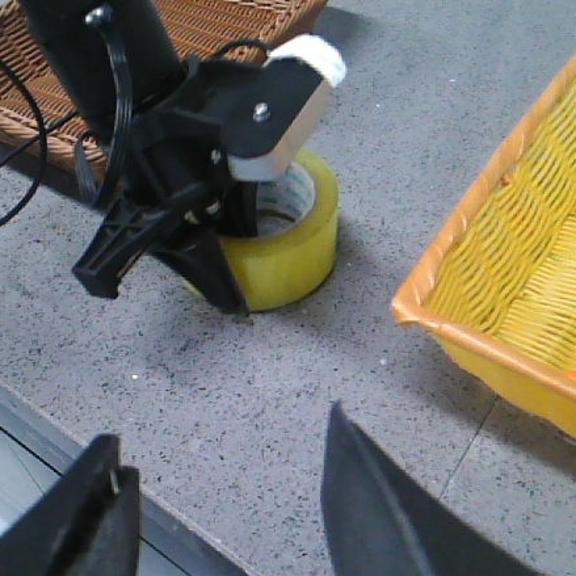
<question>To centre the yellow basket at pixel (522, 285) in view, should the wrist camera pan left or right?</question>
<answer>right</answer>
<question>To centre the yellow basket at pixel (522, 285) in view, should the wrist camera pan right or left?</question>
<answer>right</answer>
